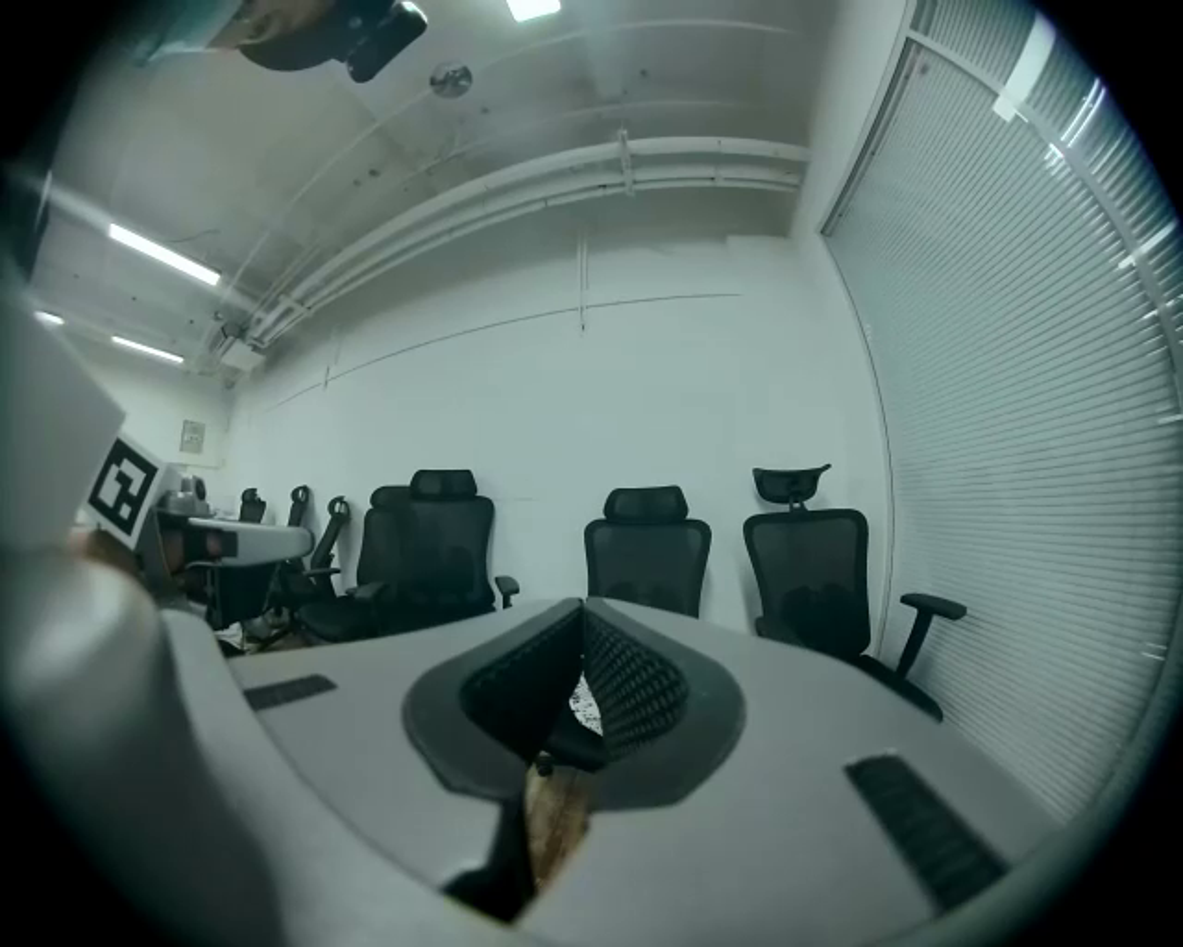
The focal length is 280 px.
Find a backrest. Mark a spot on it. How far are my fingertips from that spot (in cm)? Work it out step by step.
Where the fingertips would meet: at (572, 600), depth ≈ 10.7 cm
Backrest: at (647, 553), depth ≈ 106.6 cm
Ahead = object depth - fingertip depth = 106.6 - 10.7 = 95.9 cm
Right of the fingertips ≈ 23.5 cm
Down from the fingertips ≈ 28.5 cm
Distance = √(ahead² + right² + down²) = √(95.9² + 23.5² + 28.5²) = 102.8 cm
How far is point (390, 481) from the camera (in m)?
1.60
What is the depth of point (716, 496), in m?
1.22
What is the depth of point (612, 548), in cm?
112.4
